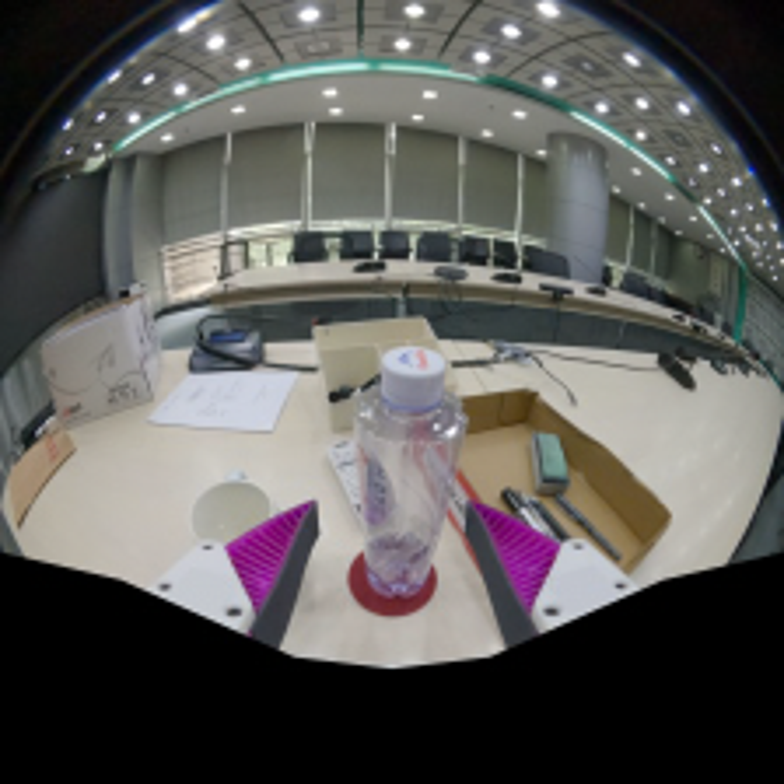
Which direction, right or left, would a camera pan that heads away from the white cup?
right
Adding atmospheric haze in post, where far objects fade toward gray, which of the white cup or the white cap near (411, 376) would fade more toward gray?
the white cup
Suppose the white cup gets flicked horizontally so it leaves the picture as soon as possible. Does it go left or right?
left
